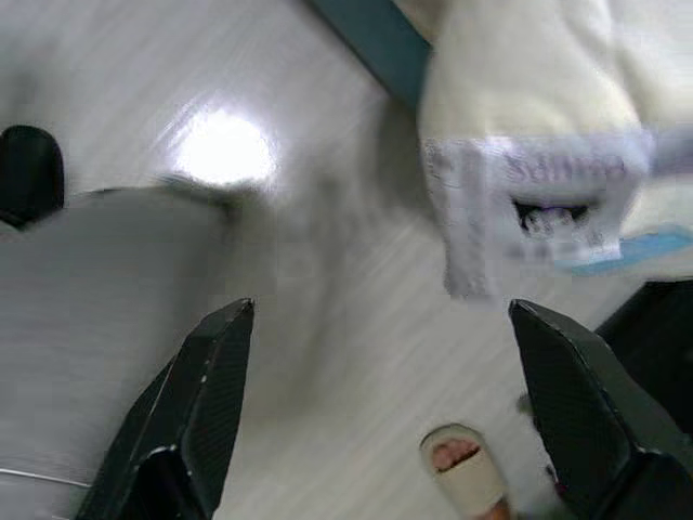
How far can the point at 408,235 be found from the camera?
2.214ft

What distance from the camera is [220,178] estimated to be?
23.11 inches

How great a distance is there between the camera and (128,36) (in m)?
0.536

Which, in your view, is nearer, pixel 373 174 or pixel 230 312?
pixel 230 312

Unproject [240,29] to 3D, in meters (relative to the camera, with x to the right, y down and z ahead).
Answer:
(-0.133, -0.285, 0.554)

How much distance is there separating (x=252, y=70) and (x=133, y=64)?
14.5 cm

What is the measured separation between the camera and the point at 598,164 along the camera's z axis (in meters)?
0.172

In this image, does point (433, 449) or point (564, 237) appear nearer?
point (564, 237)

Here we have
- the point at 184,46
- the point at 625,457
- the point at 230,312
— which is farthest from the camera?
the point at 184,46

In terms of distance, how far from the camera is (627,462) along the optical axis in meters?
0.068

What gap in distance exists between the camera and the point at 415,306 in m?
0.703

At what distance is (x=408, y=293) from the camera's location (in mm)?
695

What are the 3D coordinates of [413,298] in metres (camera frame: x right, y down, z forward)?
(0.106, 0.070, 0.699)

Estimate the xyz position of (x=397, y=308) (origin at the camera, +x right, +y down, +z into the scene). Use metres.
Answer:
(0.082, 0.085, 0.696)

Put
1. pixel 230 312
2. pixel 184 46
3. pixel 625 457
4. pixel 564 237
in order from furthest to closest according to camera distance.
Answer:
1. pixel 184 46
2. pixel 564 237
3. pixel 230 312
4. pixel 625 457

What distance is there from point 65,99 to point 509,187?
557 millimetres

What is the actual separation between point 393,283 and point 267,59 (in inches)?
14.38

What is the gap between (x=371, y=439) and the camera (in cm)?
72.8

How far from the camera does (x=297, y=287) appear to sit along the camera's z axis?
2.123ft

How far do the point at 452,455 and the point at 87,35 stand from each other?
79.0 cm

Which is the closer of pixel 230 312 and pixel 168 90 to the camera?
pixel 230 312

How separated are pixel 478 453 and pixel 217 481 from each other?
28.80 inches

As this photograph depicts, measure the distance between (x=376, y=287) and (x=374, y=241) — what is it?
7.3cm
